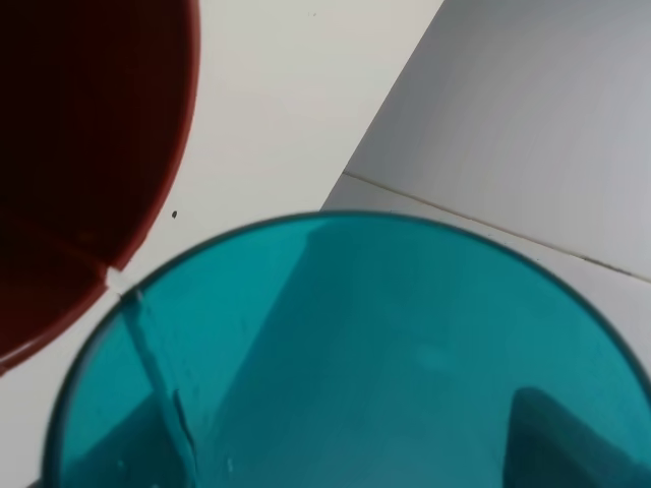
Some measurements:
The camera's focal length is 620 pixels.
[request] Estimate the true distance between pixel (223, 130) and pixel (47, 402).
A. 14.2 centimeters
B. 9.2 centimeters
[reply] A
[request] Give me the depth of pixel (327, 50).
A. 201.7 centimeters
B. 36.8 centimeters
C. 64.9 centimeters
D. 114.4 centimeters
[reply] B
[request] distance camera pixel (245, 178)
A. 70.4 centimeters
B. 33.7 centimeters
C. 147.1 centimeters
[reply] B
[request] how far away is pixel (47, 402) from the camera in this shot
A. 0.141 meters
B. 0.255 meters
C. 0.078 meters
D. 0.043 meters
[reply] B
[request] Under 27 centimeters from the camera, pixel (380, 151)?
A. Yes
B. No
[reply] B
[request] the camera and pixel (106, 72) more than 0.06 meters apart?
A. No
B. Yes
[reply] B
